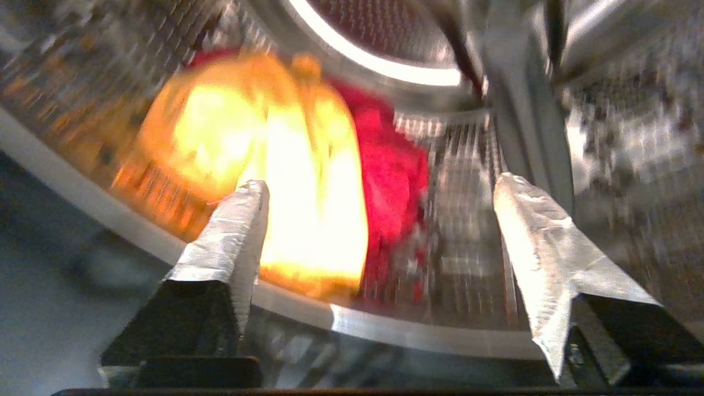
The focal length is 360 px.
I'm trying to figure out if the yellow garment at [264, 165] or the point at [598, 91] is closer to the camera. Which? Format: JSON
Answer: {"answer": "yellow garment at [264, 165]"}
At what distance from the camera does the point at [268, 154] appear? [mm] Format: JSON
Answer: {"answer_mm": 258}
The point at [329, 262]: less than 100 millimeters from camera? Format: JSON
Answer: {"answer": false}
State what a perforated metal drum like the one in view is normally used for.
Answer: It is normally used to tumble laundry while it is washed or dried.
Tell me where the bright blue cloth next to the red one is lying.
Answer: The bright cloth next to the red one is yellow-orange, not blue, and it lies inside the metal drum.
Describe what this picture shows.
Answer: A gripper with two whitish fingertips reaches toward a yellow-orange cloth and a red cloth inside a shiny perforated metal drum, like that of a washing machine.
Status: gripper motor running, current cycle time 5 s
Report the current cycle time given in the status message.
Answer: The current cycle time is 5 s.
